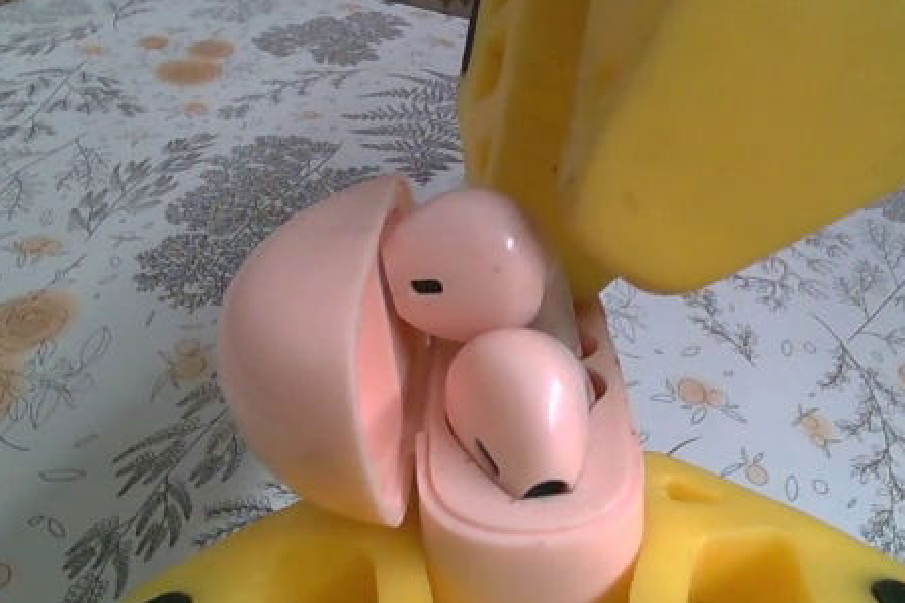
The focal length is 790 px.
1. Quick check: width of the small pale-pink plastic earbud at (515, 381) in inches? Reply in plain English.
The small pale-pink plastic earbud at (515, 381) is approximately 0.5 in in width.
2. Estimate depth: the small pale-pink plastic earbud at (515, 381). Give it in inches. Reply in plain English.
The picture puts the small pale-pink plastic earbud at (515, 381) at a depth of 2.6 in.
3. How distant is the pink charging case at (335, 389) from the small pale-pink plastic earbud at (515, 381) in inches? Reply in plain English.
Measured point to point, the small pale-pink plastic earbud at (515, 381) and the pink charging case at (335, 389) are 0.6 in apart.
